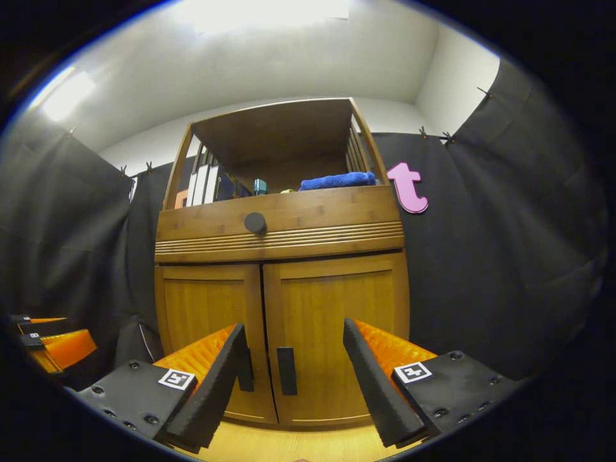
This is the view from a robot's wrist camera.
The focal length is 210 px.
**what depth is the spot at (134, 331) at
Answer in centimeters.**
66.7 cm, roughly.

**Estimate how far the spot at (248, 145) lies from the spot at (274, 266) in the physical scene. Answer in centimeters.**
About 64.6 cm apart.

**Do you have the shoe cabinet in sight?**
yes

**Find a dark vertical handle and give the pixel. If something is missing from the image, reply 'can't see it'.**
(287, 371)

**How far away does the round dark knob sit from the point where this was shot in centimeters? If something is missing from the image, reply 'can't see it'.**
Its depth is about 36.7 cm.

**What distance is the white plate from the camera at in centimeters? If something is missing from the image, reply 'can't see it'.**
can't see it

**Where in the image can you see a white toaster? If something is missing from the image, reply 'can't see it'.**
can't see it

